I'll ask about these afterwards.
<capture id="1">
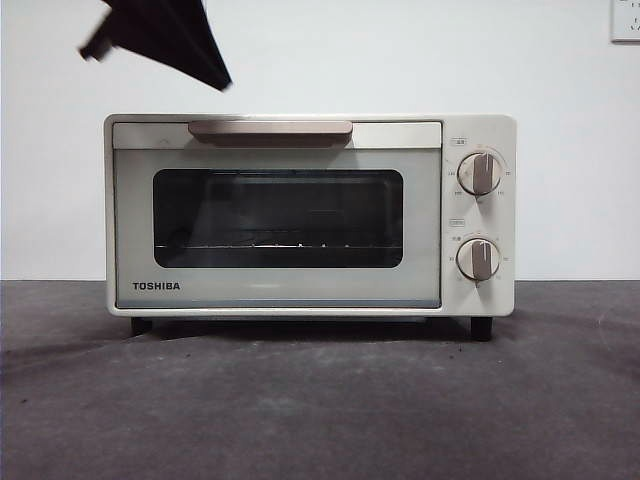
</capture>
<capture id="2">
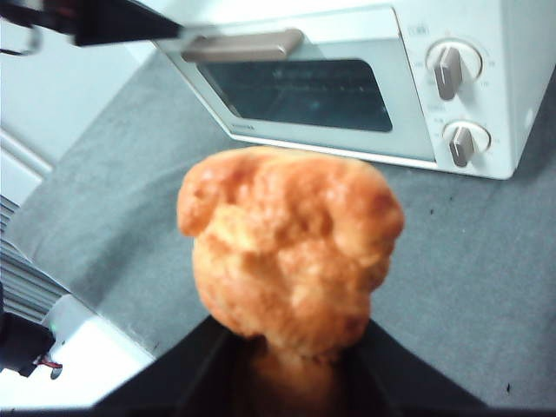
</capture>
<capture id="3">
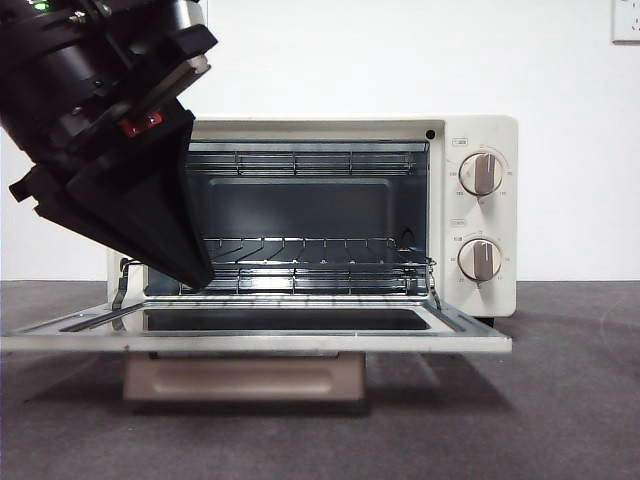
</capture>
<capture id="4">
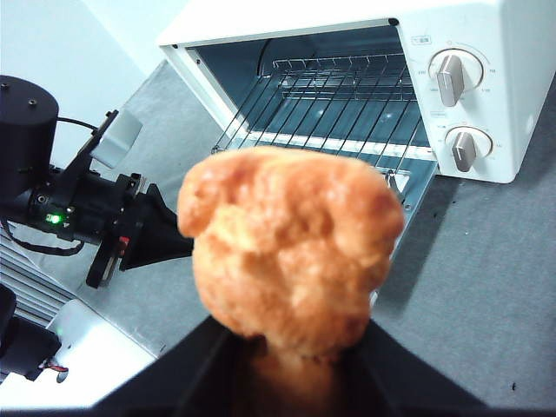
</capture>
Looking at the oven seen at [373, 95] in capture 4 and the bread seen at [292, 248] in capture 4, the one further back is the oven.
